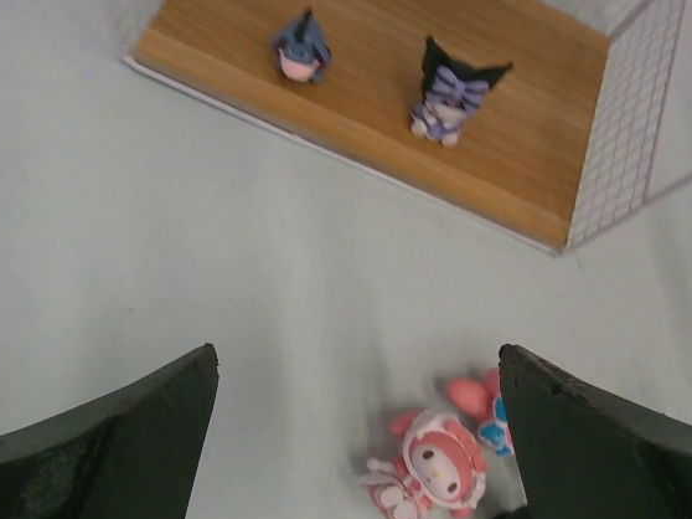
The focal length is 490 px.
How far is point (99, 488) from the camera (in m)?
0.08
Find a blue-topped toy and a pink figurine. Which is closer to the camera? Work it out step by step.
Blue-topped toy: at (303, 56), depth ≈ 26.9 cm
Pink figurine: at (438, 468), depth ≈ 23.3 cm
Depths: 23.3 < 26.9
Answer: pink figurine
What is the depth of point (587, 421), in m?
0.09
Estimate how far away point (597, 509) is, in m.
0.09
